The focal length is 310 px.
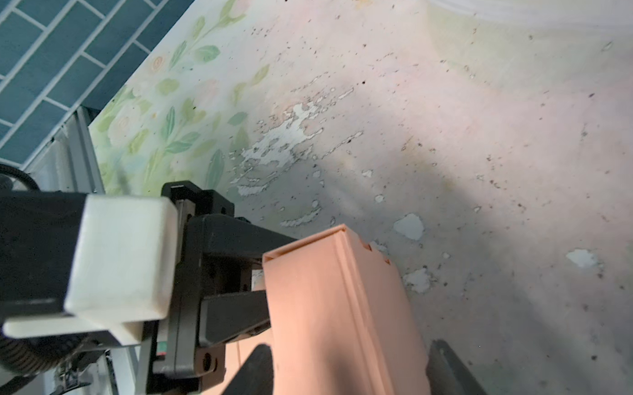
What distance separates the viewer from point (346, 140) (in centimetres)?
26.9

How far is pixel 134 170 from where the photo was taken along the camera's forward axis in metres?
0.420

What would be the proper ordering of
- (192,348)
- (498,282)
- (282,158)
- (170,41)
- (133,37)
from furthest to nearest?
(133,37) → (170,41) → (282,158) → (498,282) → (192,348)

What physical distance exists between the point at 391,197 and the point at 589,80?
0.152 m

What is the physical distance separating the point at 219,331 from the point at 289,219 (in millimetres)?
130

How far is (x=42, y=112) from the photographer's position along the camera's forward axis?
1.769 ft

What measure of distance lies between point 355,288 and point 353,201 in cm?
12.9

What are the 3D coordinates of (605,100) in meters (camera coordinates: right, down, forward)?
(0.187, -0.059, 0.178)

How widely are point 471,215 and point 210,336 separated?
169mm

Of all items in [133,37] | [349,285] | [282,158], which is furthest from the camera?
[133,37]

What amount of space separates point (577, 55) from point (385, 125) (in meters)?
0.142

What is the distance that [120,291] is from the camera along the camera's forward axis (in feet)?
0.297

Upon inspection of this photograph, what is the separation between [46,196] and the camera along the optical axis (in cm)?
9.2

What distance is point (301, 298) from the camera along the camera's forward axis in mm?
132

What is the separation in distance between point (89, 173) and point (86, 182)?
0.039 feet

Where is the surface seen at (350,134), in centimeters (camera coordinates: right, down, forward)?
(3.2, -5.2, 26.8)

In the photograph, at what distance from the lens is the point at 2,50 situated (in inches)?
18.46

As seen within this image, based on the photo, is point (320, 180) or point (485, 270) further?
point (320, 180)

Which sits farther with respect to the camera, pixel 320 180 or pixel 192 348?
pixel 320 180

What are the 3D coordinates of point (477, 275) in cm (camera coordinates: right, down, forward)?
(10.3, 4.6, 18.8)

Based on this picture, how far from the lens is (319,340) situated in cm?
12.3

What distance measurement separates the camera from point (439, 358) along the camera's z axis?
0.277 feet

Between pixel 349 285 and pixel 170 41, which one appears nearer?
pixel 349 285
